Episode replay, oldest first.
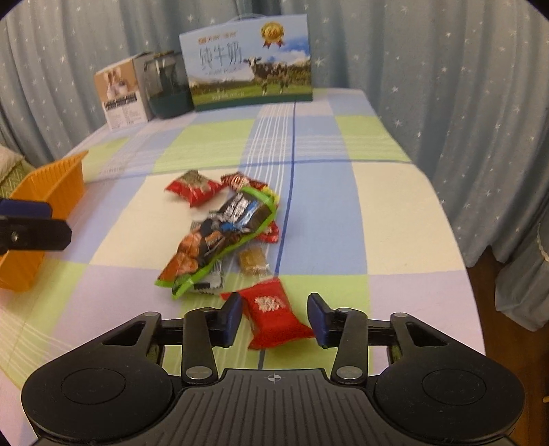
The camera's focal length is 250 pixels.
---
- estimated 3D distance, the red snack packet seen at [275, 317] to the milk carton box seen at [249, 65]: 52.1 cm
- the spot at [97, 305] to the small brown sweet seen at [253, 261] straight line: 16.5 cm
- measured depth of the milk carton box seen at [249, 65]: 45.6 cm
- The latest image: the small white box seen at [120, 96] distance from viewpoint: 50.5 cm
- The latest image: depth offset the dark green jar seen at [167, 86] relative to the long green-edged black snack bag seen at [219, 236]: 29.7 cm
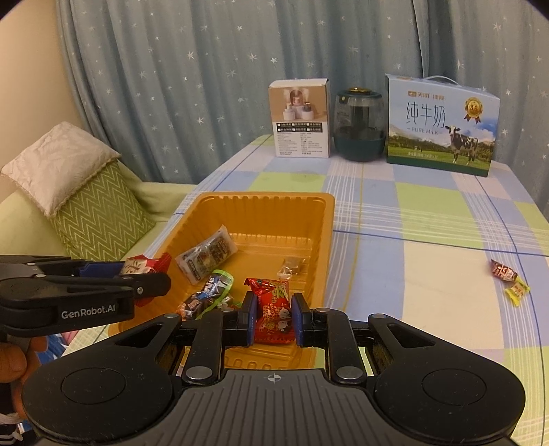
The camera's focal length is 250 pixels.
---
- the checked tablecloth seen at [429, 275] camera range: 30.1 cm
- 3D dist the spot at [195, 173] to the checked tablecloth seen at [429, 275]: 108.0 cm
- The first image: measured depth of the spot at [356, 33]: 50.3 cm
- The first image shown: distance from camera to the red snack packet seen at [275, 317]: 13.9 cm
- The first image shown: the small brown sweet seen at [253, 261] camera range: 21.2 cm
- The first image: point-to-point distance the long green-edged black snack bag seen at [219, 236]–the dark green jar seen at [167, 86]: 51.1 cm
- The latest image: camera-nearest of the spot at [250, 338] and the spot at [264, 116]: the spot at [250, 338]
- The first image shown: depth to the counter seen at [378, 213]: 24.9 cm
